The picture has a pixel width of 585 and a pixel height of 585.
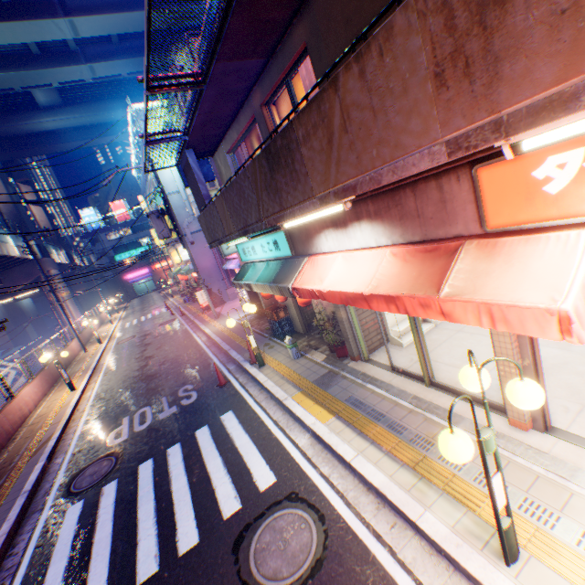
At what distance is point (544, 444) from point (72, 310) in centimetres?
4116

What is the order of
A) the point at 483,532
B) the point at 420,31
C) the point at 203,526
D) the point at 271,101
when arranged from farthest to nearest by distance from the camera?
the point at 271,101
the point at 203,526
the point at 483,532
the point at 420,31

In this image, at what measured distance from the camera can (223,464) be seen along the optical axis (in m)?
6.31

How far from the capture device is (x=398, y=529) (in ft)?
13.1

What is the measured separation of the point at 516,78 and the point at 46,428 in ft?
50.5

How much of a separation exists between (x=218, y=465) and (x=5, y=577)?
409 cm

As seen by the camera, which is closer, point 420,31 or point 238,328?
point 420,31

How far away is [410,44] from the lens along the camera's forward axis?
2.34 m

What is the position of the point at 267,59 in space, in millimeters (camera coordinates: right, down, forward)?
(-505, -4676, 5879)

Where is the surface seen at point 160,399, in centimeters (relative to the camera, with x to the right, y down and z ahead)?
(-473, 385, 1048)

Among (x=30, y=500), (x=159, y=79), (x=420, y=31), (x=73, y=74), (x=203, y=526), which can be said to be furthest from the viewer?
(x=73, y=74)

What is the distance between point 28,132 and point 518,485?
169ft

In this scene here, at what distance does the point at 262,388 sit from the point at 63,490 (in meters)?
5.48

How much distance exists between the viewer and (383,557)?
3.76 m

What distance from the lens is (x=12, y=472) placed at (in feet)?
28.4

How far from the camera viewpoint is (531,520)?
11.3 ft

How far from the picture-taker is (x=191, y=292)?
28656mm

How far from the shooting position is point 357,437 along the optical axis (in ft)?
18.1

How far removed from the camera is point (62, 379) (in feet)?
55.8

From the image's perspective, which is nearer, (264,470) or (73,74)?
(264,470)

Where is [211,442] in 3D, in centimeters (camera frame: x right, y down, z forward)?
(-198, 368, 717)

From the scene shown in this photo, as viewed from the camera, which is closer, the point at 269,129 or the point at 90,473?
the point at 269,129

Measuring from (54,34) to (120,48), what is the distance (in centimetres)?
616
